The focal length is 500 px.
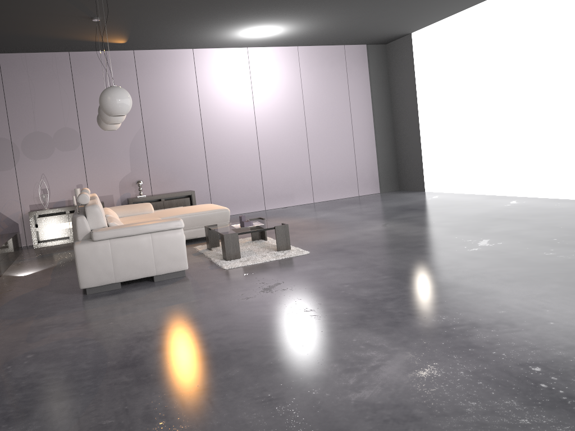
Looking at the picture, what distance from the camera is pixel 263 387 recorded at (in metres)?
2.22

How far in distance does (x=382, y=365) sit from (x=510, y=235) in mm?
3065

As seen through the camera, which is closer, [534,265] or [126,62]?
[534,265]

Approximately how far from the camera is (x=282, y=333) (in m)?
2.86

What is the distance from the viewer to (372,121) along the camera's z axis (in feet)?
33.0

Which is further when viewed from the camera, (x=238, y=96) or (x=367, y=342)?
(x=238, y=96)

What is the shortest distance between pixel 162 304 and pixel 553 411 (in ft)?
8.87

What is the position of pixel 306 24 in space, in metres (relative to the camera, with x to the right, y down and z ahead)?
(0.31, -2.63, 7.88)

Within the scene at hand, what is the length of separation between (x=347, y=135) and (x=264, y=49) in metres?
2.31

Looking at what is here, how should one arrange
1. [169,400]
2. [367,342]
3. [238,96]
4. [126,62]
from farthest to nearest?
[238,96], [126,62], [367,342], [169,400]

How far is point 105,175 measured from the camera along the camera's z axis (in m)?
8.23

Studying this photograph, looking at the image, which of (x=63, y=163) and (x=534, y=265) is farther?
(x=63, y=163)

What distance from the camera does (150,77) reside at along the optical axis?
27.7 ft

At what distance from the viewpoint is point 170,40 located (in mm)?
7945

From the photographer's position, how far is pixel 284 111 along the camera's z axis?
936cm

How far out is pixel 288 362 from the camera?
2.46 m

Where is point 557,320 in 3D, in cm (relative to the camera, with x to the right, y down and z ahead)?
(142, 68, 262)

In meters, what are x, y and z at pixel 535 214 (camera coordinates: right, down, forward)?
(2.90, 0.28, 5.81)

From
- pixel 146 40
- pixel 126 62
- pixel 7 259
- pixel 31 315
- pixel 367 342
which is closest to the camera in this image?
pixel 367 342

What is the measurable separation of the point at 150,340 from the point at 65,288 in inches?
80.9

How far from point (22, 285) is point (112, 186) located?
352cm

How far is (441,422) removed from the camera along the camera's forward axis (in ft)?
5.91

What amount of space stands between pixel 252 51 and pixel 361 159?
299 cm
